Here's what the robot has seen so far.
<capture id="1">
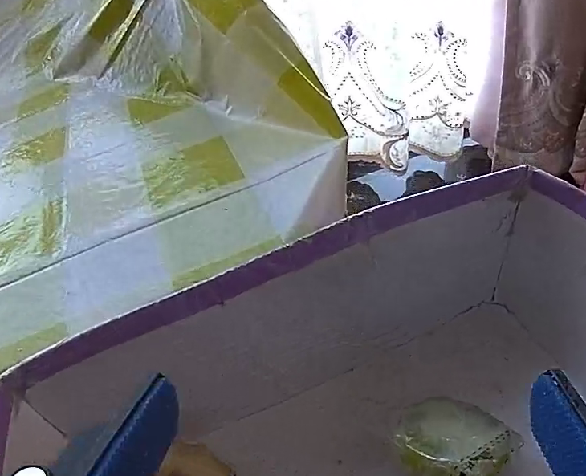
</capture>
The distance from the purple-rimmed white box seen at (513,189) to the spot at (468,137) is 1.01 metres.
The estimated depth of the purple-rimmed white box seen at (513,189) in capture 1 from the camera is 0.26 metres.
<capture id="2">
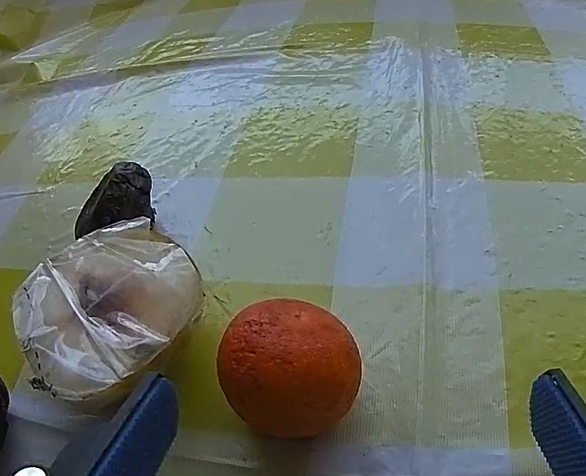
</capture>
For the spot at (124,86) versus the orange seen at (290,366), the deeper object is the spot at (124,86).
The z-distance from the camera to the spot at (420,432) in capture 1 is 0.23 metres.
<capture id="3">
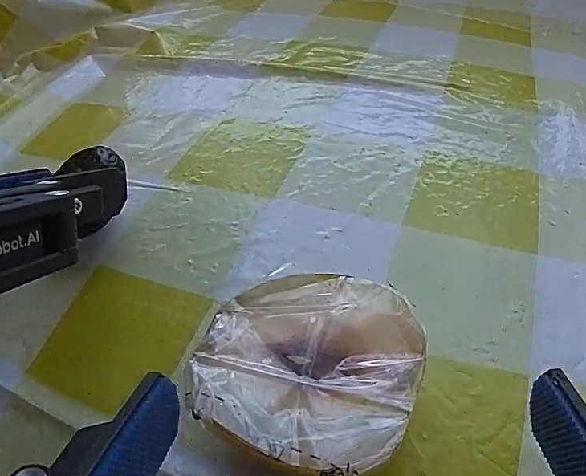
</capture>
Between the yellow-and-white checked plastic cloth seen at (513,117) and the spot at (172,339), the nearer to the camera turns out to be the spot at (172,339).
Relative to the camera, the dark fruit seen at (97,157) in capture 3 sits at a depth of 0.19 metres.
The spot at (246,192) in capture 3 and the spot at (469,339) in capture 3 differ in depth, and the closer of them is the spot at (469,339) in capture 3.
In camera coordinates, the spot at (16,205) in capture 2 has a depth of 0.24 metres.
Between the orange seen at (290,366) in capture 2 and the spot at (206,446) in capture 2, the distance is 0.04 metres.
